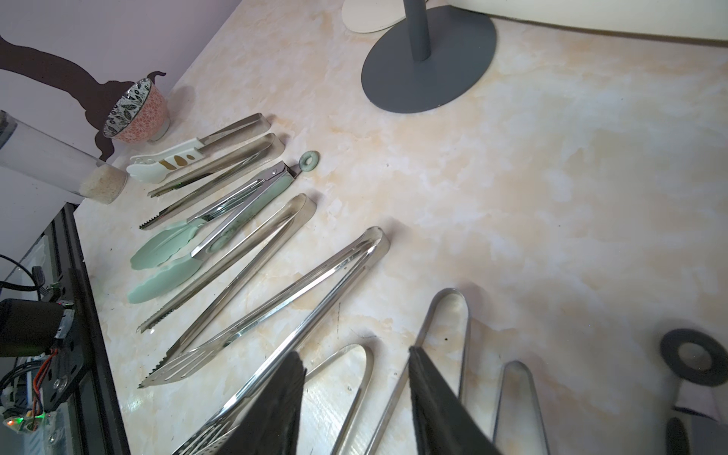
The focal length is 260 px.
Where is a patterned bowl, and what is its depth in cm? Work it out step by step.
Position in the image: (137, 120)
Opposite edges: (121, 140), (161, 94)
Size in the image = sqrt((161 - 121)^2 + (140 - 94)^2) = 61 px
True size ≈ 9.6 cm
Depth = focal length * true size / size in the image = 260 * 9.6 / 61 = 40.9 cm
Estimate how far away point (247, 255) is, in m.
0.27
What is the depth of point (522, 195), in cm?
18.7
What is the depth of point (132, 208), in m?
0.42
